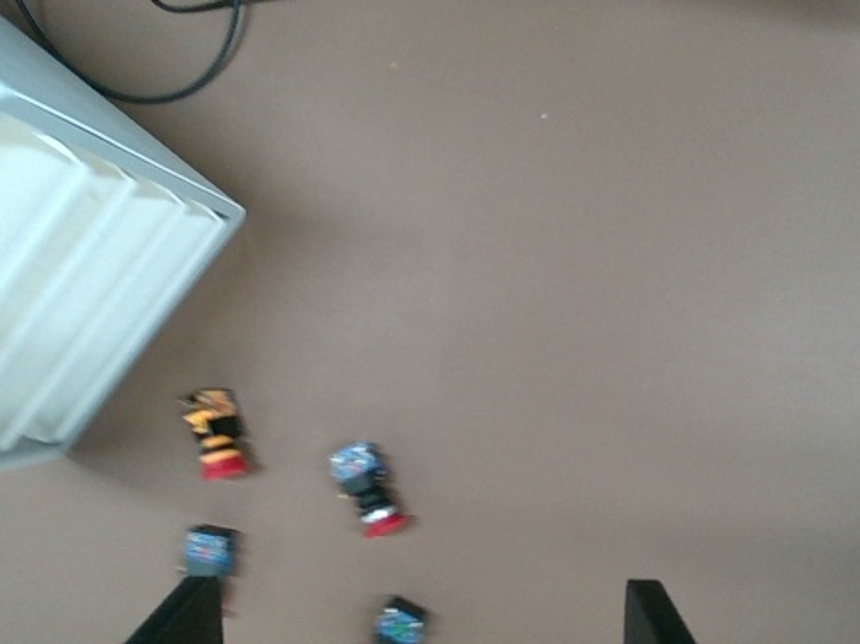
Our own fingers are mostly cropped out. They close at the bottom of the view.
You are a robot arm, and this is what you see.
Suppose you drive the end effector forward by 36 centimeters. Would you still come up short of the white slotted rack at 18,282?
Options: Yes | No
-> No
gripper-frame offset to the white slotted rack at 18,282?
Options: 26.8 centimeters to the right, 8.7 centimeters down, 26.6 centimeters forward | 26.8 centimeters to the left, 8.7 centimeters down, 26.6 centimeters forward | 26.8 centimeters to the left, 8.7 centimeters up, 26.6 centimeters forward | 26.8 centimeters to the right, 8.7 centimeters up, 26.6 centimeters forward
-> 26.8 centimeters to the left, 8.7 centimeters up, 26.6 centimeters forward
